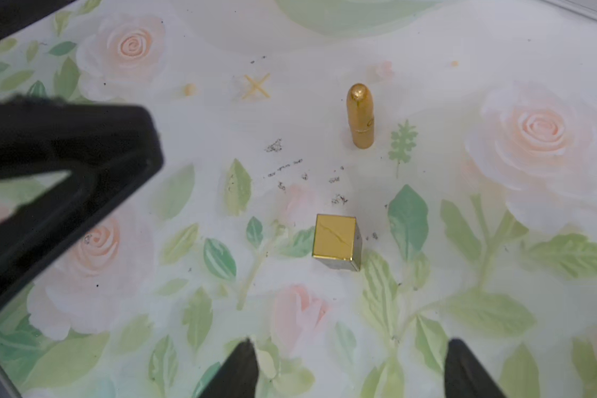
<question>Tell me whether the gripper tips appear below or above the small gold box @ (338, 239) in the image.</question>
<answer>Below.</answer>
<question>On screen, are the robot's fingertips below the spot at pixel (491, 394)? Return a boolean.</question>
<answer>False.</answer>
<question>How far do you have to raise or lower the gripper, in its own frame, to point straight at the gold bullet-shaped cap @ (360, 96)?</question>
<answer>Up by 1.2 centimeters.</answer>
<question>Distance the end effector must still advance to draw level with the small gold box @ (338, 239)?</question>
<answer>9.5 centimeters.</answer>
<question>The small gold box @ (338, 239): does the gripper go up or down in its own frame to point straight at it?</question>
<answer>Down.</answer>
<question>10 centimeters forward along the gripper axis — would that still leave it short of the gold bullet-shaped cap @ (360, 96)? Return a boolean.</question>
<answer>True</answer>
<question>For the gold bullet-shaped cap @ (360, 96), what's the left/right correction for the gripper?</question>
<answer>Right by 0.5 centimeters.</answer>
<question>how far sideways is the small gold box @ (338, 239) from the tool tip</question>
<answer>Left by 0.7 centimeters.</answer>
